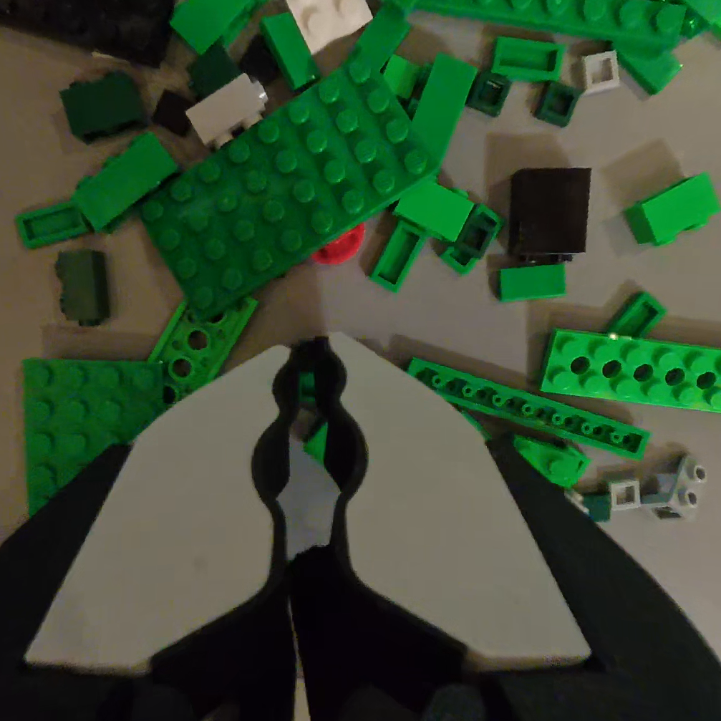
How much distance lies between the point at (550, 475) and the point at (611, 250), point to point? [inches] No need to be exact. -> 2 in
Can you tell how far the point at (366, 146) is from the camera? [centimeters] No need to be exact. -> 13 cm
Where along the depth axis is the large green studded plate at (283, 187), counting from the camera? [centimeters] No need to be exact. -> 13 cm
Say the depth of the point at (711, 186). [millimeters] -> 143 mm
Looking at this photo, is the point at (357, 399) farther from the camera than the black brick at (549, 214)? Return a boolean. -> false
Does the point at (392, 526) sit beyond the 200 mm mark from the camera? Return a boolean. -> false
